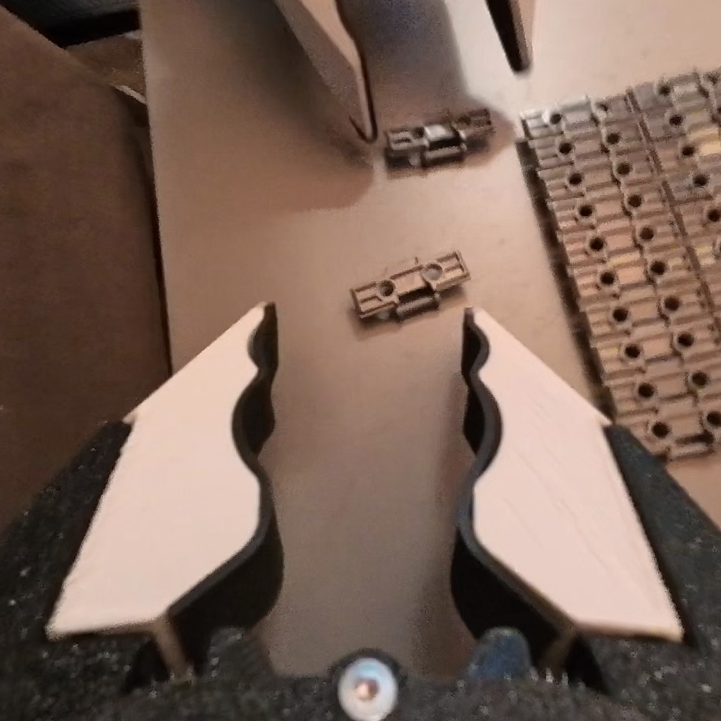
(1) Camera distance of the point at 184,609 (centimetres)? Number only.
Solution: 6.4
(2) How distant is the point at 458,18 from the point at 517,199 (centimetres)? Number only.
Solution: 8.2
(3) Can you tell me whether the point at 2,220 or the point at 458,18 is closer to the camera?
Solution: point at 2,220
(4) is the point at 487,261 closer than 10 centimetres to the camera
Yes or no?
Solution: no
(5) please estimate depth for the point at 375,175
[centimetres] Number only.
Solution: 18.7
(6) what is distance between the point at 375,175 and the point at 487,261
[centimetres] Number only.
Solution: 5.2
